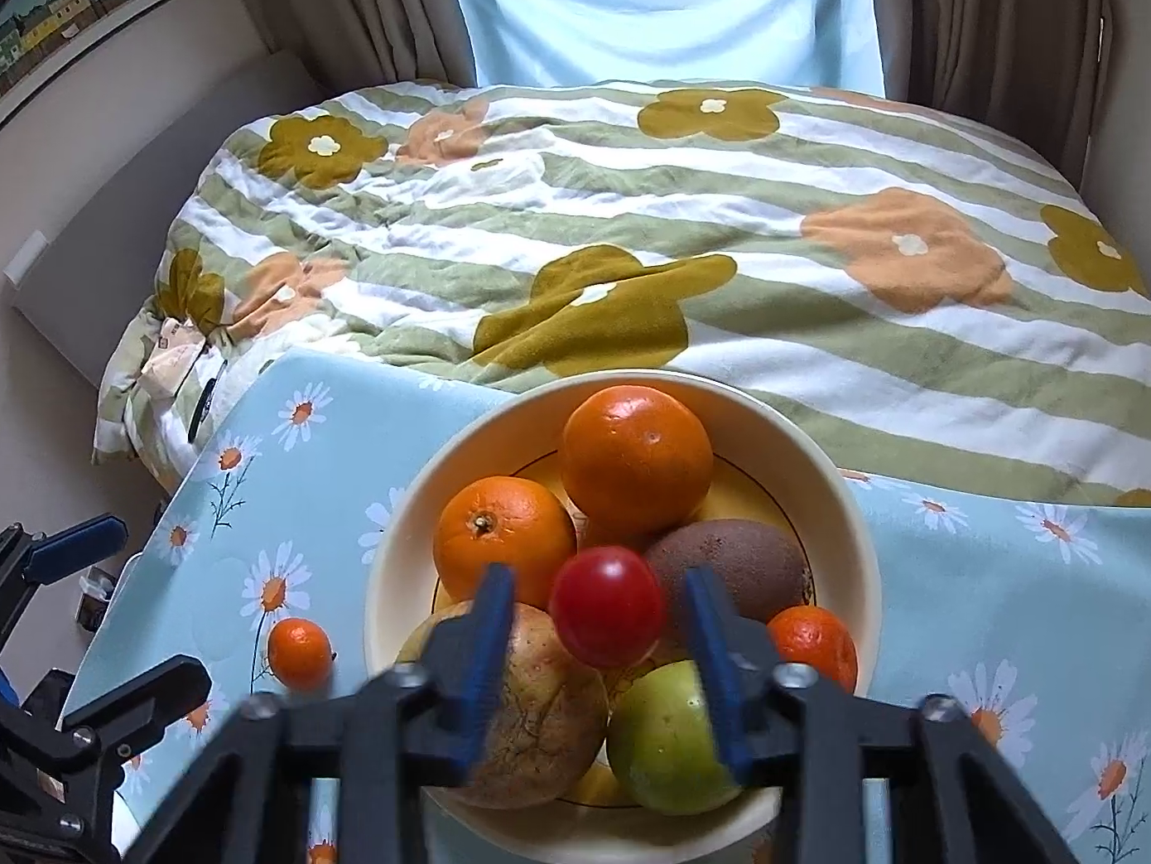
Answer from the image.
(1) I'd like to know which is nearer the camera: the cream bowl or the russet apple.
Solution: The russet apple.
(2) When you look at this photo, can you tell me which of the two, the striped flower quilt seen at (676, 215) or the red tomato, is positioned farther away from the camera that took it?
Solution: The striped flower quilt.
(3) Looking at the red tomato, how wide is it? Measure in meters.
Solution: 0.027 m.
